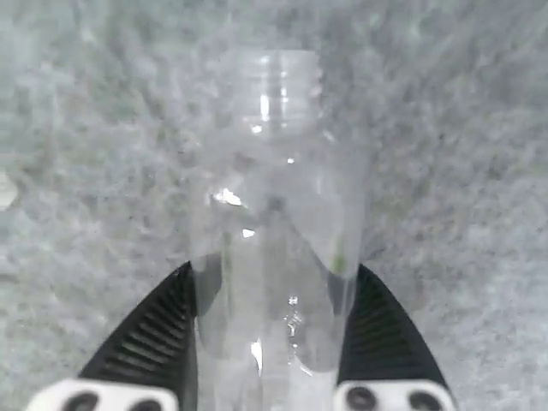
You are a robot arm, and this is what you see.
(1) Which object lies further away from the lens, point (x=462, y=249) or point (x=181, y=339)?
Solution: Point (x=462, y=249).
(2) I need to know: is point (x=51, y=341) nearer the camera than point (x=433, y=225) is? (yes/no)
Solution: No.
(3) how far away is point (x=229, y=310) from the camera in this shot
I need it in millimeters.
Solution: 121 millimetres.
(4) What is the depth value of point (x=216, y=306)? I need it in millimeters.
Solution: 121 millimetres.
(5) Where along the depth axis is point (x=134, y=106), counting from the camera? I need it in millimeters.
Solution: 106 millimetres.
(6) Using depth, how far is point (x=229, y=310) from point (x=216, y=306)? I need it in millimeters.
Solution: 4 millimetres.
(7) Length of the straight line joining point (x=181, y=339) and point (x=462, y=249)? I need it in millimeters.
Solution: 88 millimetres.
